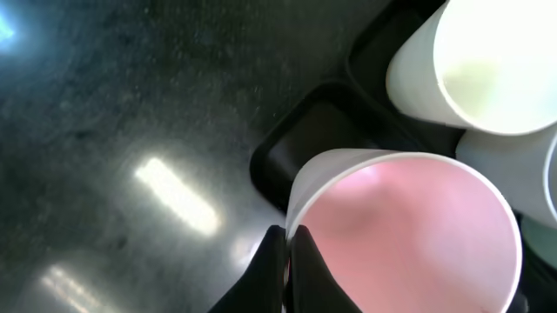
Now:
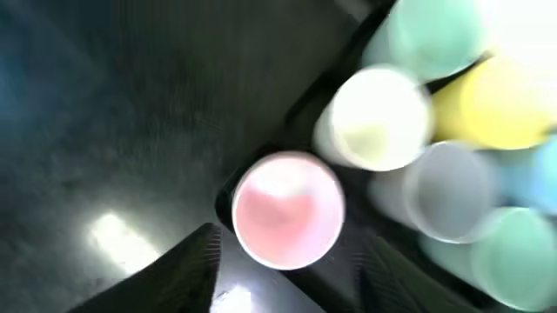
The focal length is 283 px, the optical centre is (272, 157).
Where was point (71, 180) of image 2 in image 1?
[83, 128]
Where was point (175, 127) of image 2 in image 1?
[201, 62]
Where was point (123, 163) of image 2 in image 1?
[140, 109]
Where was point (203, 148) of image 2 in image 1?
[236, 90]
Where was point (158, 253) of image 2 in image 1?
[185, 217]
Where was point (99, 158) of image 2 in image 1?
[112, 102]
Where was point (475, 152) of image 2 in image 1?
out of view
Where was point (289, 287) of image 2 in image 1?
hidden
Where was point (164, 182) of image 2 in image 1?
[190, 133]
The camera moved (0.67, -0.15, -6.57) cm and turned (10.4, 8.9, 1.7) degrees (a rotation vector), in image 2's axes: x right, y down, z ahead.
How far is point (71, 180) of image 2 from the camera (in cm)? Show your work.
In image 1: (83, 128)
Lens distortion: small
Corrected for the turn = (83, 128) rotated by (-10.4, -8.9, -1.7) degrees = (11, 186)
Disparity in x = 11 - 71 = -60 px
Pixels from centre = 11 - 272 = -261 px
Depth = (focal length * move right - pixels from centre * move ahead) / disparity = (283 * 0.67 - (-261) * (-6.57)) / (-60) = (189.61 - 1714.77) / (-60) = -1525.16 / (-60) = 25.4 cm
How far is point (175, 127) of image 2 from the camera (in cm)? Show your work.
In image 1: (201, 62)
Lens distortion: small
Corrected for the turn = (201, 62) rotated by (-10.4, -8.9, -1.7) degrees = (154, 116)
Disparity in x = 154 - 175 = -21 px
Pixels from centre = 154 - 272 = -118 px
Depth = (focal length * move right - pixels from centre * move ahead) / disparity = (283 * 0.67 - (-118) * (-6.57)) / (-21) = (189.61 - 775.26) / (-21) = -585.65 / (-21) = 27.9 cm
